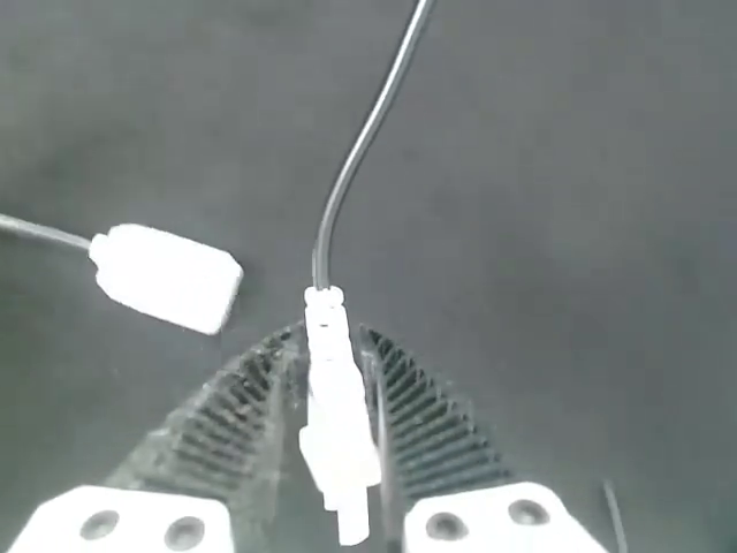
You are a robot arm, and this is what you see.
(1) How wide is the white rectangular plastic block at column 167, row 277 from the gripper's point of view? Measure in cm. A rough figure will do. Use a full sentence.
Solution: The white rectangular plastic block at column 167, row 277 has a width of 4 cm.
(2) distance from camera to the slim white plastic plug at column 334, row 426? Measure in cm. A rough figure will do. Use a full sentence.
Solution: The distance from the camera to the slim white plastic plug at column 334, row 426 is 12 cm.
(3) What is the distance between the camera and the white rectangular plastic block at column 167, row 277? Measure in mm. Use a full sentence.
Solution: Measured from the camera, the white rectangular plastic block at column 167, row 277 is 224 mm away.
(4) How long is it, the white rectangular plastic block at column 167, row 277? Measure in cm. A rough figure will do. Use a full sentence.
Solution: The estimated length of the white rectangular plastic block at column 167, row 277 is 6 cm.
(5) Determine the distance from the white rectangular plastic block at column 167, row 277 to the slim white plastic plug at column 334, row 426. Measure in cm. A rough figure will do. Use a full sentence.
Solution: The slim white plastic plug at column 334, row 426 lies at a distance from the white rectangular plastic block at column 167, row 277 of about 13 cm.
